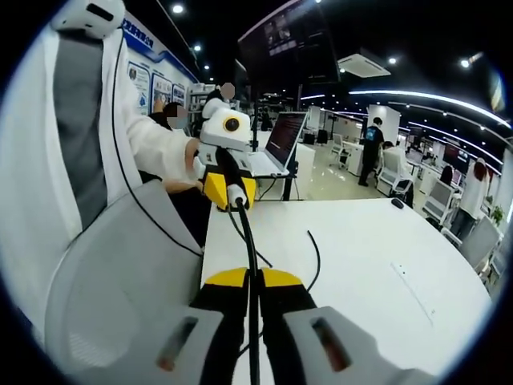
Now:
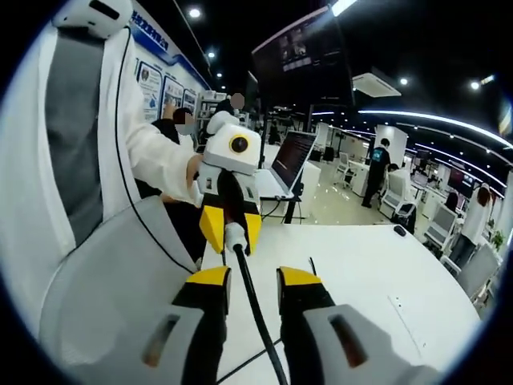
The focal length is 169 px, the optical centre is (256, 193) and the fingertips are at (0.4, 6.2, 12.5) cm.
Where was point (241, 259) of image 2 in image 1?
[242, 211]
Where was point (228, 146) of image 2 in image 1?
[222, 126]
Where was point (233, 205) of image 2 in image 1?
[231, 172]
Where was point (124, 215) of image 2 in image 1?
[126, 200]
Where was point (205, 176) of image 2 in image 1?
[205, 152]
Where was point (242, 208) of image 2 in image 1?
[238, 174]
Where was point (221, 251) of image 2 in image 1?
[226, 206]
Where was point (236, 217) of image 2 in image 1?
[235, 181]
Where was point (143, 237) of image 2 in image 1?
[145, 221]
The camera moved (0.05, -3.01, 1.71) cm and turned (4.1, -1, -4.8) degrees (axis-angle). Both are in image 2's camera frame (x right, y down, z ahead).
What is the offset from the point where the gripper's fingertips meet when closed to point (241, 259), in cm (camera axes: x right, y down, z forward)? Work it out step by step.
Same point in image 1: (242, 211)
Lens distortion: too large to triangulate
Depth by eye ~ 14.0 cm
Right of the camera ~ -1.3 cm
Down from the camera ~ 5.8 cm
Offset = (right, down, depth) - fingertips = (-1.3, 5.8, 14.0) - (0.4, 6.2, 12.5) = (-1.7, -0.4, 1.5) cm
Between the fingers? maybe
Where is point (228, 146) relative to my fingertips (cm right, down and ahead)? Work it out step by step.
Same point in image 1: (222, 126)
Lens distortion: too large to triangulate
Depth by eye ~ 20.8 cm
Right of the camera ~ -3.6 cm
Down from the camera ~ -6.0 cm
Offset = (right, down, depth) - fingertips = (-3.6, -6.0, 20.8) - (0.4, 6.2, 12.5) = (-4.0, -12.2, 8.3) cm
Between the fingers? no
